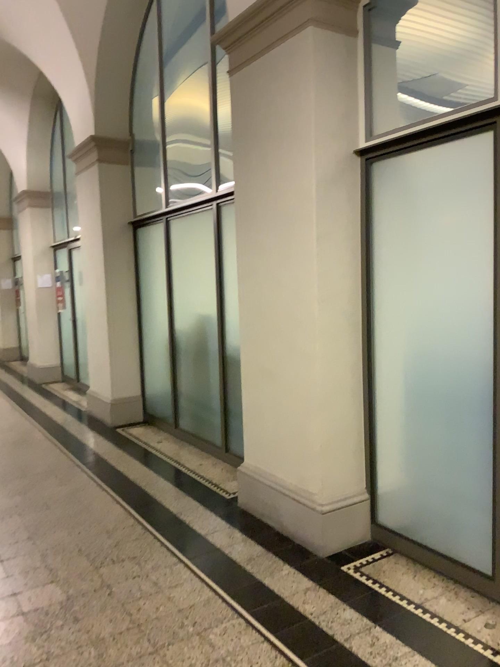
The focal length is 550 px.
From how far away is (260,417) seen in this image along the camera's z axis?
137 inches

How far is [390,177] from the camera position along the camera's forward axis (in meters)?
2.94

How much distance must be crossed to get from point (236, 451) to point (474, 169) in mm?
2904

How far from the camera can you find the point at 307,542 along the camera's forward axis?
307 cm

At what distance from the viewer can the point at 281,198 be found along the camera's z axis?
3.13m

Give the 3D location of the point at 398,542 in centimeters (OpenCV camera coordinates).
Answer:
(81, 117, 301)

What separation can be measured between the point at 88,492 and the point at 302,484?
1.72 metres

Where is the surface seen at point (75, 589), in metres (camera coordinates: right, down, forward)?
(-0.85, 1.29, 2.72)

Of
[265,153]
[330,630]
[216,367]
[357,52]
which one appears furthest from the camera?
[216,367]

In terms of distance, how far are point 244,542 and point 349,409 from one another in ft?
3.21

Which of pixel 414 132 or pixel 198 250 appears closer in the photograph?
pixel 414 132

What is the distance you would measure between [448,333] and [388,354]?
0.41 meters

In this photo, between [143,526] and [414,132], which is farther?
[143,526]

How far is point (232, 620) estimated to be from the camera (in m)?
2.45

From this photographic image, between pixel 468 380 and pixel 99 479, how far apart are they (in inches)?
115

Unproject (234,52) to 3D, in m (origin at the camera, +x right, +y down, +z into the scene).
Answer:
(-0.09, -1.74, 3.53)

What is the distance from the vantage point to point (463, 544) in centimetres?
266

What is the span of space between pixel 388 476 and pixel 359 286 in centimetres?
106

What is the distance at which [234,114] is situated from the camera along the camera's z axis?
3.42 metres

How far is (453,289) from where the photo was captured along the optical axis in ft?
8.63

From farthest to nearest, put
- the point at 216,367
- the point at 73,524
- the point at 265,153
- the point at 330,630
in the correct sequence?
the point at 216,367, the point at 73,524, the point at 265,153, the point at 330,630

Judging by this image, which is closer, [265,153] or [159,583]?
[159,583]

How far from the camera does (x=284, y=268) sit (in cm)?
316
